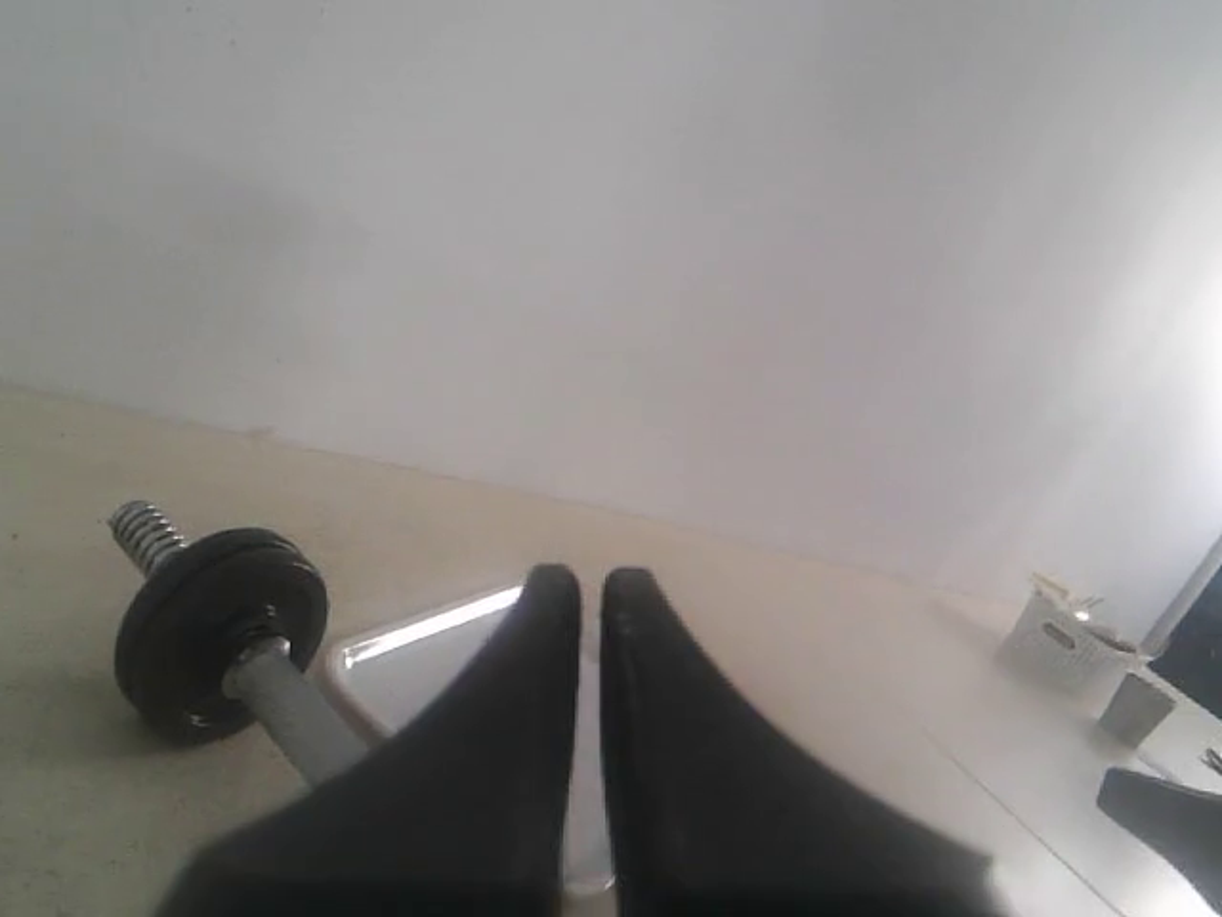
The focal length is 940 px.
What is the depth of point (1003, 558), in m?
1.641
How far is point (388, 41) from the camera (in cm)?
64.4
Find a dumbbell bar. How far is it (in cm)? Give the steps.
Location: (222, 629)
Opposite edges: (214, 740), (262, 530)
Size in pixels = √((262 − 214)² + (740 − 530)²) = 215 px
Real size ≈ 9.4 cm
Depth = focal length × real size ÷ size in pixels = 940 × 9.4 ÷ 215 = 41.1 cm
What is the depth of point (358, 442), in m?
0.797
